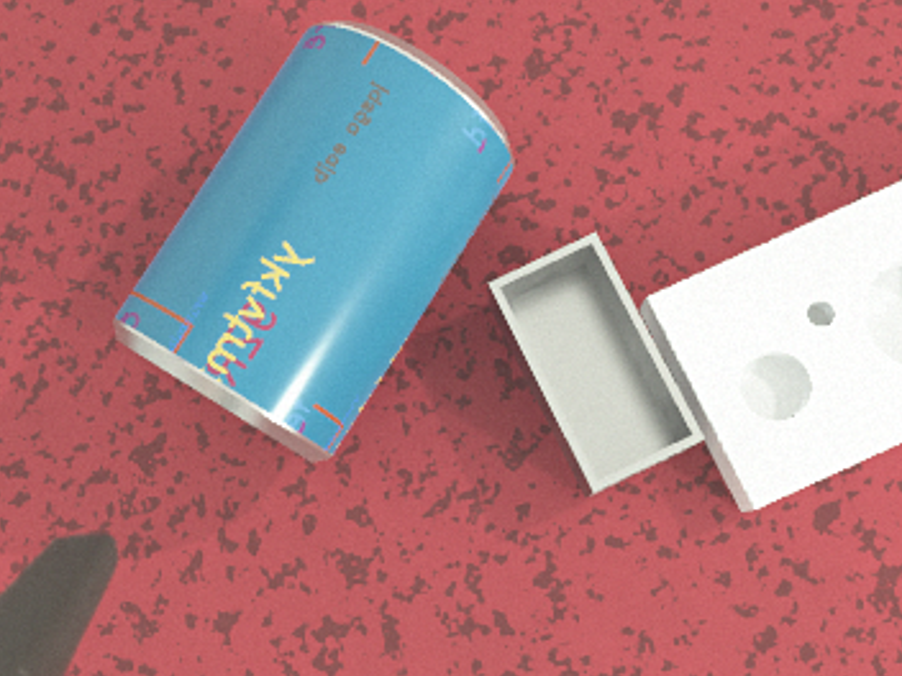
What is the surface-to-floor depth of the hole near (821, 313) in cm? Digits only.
0.7
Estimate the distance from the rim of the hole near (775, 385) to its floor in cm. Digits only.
0.9
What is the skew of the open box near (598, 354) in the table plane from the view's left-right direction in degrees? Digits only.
64
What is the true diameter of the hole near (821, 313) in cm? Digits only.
0.8
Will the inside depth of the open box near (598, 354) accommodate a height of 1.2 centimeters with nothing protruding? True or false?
True
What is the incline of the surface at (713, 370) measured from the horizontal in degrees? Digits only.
0
